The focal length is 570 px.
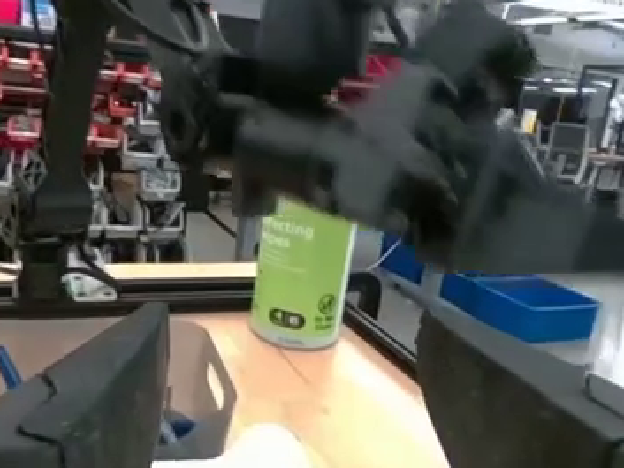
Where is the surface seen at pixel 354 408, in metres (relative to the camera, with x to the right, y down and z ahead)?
(0.038, 0.164, 0.548)

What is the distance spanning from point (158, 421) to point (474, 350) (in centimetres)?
5.2

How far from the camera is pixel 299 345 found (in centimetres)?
64.2

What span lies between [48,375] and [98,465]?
0.014m

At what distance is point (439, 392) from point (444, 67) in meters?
0.192

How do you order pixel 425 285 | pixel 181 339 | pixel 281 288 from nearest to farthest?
pixel 181 339 < pixel 281 288 < pixel 425 285

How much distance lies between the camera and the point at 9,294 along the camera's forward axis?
2.037 feet

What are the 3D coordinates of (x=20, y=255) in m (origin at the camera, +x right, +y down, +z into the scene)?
(-0.325, 0.024, 0.599)

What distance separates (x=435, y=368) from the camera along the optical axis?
100 millimetres

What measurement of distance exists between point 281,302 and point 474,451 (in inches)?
21.72

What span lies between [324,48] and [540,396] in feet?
0.798

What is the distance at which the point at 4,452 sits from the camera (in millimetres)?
46

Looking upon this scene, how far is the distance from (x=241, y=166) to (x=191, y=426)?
0.815 ft

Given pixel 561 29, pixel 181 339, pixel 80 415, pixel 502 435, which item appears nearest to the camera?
pixel 80 415

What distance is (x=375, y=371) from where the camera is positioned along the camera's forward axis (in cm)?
62.7

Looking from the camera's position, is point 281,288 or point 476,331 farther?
point 281,288

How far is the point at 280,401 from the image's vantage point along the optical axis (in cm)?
53.4

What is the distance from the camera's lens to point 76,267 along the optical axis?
648mm

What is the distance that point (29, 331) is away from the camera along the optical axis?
1.411 feet

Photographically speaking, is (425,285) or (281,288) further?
(425,285)

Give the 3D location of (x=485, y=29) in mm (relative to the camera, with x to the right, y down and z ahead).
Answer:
(76, -92, 265)

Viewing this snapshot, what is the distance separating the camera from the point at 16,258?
1.979 feet

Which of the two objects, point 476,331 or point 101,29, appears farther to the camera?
point 101,29
